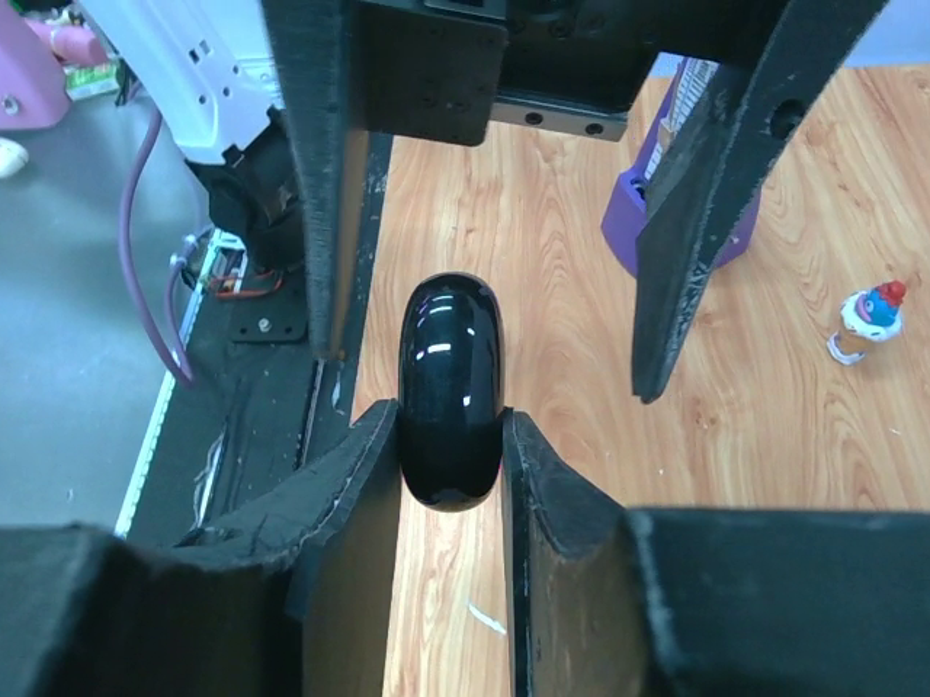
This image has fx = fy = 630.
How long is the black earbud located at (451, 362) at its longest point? approx. 5.0 centimeters
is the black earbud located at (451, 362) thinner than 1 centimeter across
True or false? false
